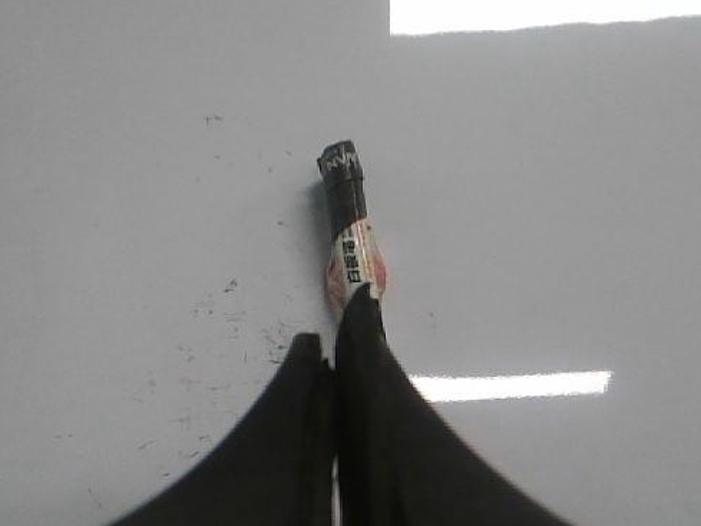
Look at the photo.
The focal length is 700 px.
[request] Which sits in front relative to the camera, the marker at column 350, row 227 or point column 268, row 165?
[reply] The marker at column 350, row 227.
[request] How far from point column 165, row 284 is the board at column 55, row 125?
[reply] Around 4.2 inches.
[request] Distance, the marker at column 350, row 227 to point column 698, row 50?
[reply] Around 9.1 inches.
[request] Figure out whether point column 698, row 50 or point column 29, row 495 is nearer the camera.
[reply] Point column 29, row 495.
